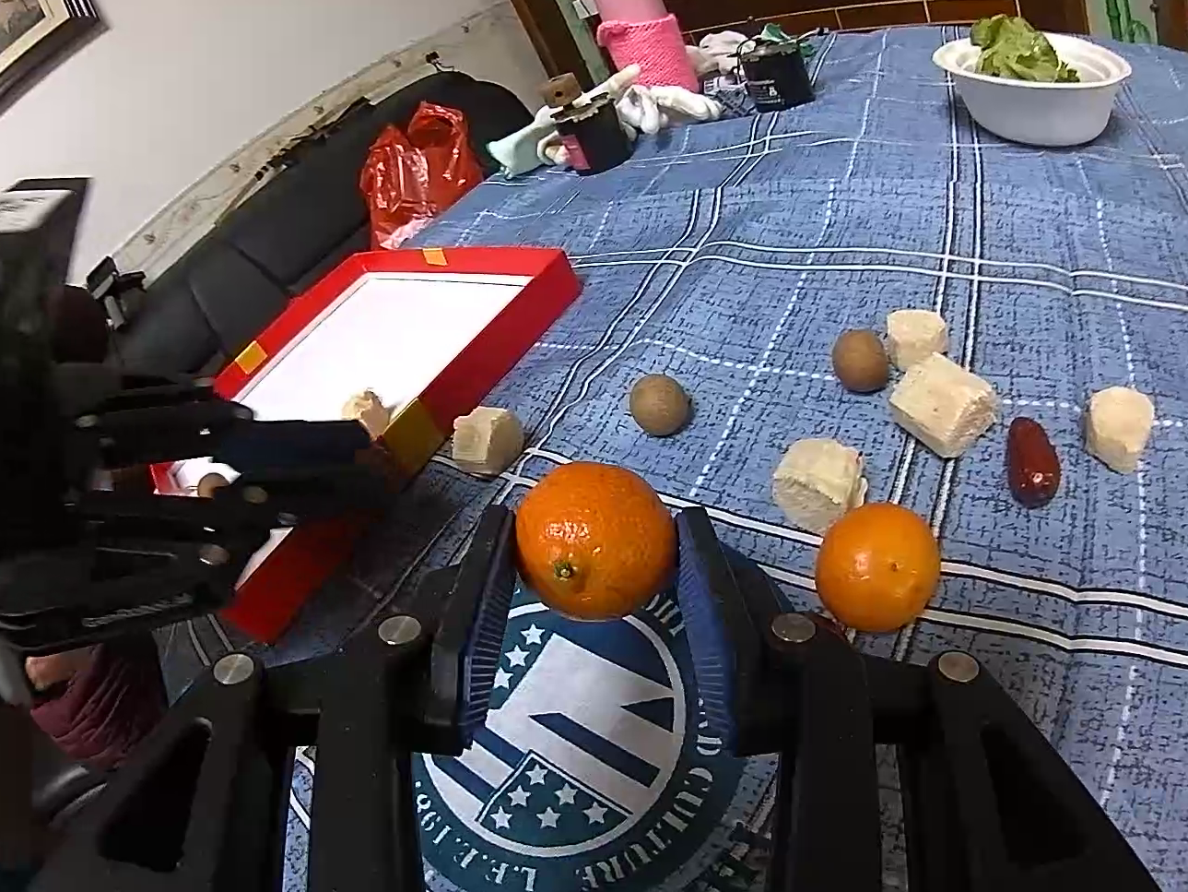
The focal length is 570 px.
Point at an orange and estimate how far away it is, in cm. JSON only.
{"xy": [594, 533], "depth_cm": 9.9}
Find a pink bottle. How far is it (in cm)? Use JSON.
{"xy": [640, 29], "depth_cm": 44.1}
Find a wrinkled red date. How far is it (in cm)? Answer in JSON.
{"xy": [1034, 471], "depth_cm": 11.2}
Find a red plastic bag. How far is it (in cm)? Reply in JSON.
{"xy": [415, 175], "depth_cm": 86.9}
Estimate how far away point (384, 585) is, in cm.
18.6
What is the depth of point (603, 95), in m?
0.425
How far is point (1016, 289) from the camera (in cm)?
17.1
